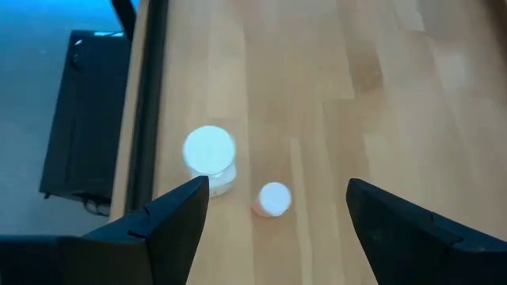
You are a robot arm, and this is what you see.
<question>Where does the white bottle sit, left or right, with respect to the gripper?</question>
<answer>Left.</answer>
<question>Going 200 millimeters along the direction the fingers point: short of the white bottle still? Reply YES or NO.</question>
<answer>NO.</answer>
